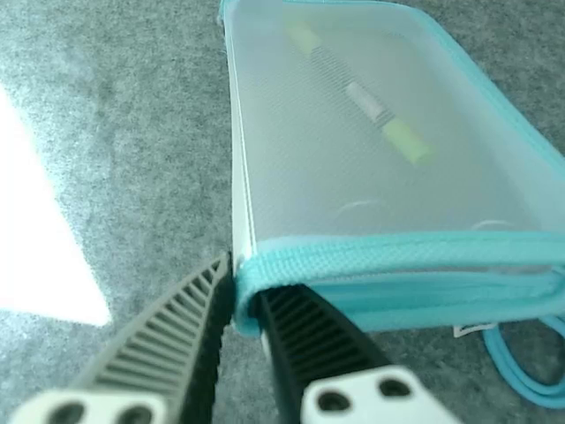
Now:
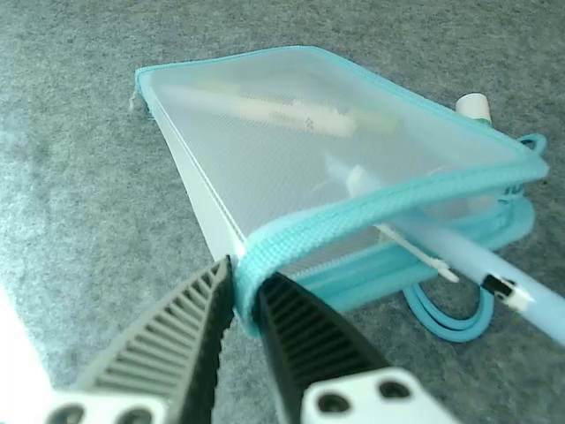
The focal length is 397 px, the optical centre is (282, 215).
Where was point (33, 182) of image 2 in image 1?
[100, 122]
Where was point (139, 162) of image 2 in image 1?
[205, 112]
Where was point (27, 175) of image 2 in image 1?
[93, 114]
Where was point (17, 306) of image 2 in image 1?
[83, 248]
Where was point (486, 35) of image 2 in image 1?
out of view
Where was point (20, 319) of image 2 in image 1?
[87, 260]
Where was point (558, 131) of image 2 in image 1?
out of view
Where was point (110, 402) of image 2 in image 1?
on the gripper
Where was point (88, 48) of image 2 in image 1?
out of view
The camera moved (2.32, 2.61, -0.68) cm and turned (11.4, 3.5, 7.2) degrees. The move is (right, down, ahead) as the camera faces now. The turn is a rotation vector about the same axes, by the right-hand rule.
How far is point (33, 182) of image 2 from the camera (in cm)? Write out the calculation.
In image 1: (100, 122)
Lens distortion: small
With the camera's turn undone = (100, 122) rotated by (-11.4, -3.5, -7.2) degrees = (68, 226)
Shift in y = 226 - 182 = 44 px
Pixels from centre = 226 - 215 = 11 px
Depth = (focal length * move down - pixels from centre * move ahead) / shift = (397 * 2.61 - 11 * (-0.68)) / 44 = (1036.17 - (-7.48)) / 44 = 1043.65 / 44 = 23.7 cm
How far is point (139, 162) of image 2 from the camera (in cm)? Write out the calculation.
In image 1: (205, 112)
Lens distortion: small
With the camera's turn undone = (205, 112) rotated by (-11.4, -3.5, -7.2) degrees = (175, 204)
Shift in y = 204 - 162 = 42 px
Pixels from centre = 204 - 215 = -11 px
Depth = (focal length * move down - pixels from centre * move ahead) / shift = (397 * 2.61 - (-11) * (-0.68)) / 42 = (1036.17 - 7.48) / 42 = 1028.69 / 42 = 24.5 cm
